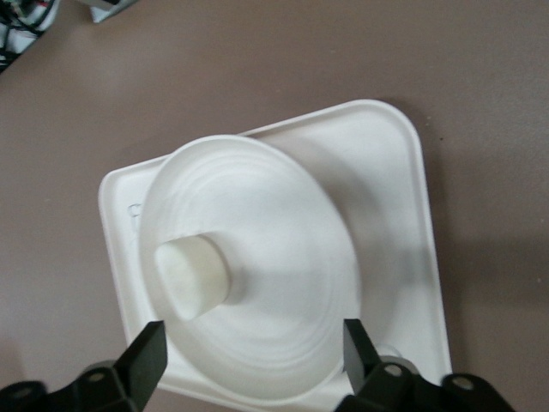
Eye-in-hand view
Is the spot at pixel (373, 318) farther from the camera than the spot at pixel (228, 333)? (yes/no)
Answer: No.
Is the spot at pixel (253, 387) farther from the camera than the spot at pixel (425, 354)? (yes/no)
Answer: Yes.
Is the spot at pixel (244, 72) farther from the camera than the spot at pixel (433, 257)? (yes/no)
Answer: Yes.
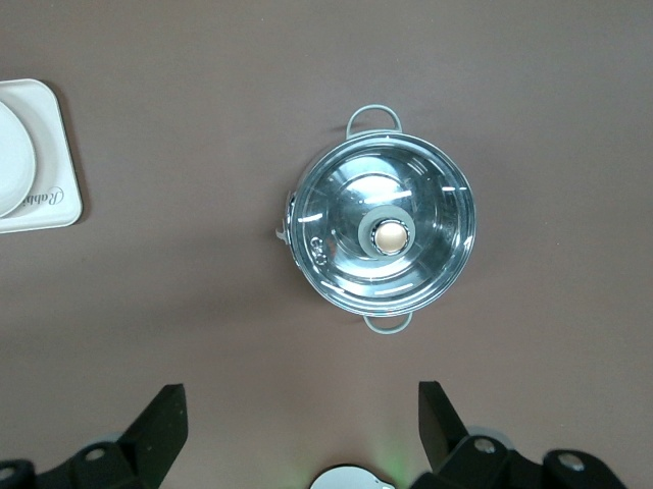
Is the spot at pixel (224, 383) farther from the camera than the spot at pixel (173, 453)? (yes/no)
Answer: Yes.
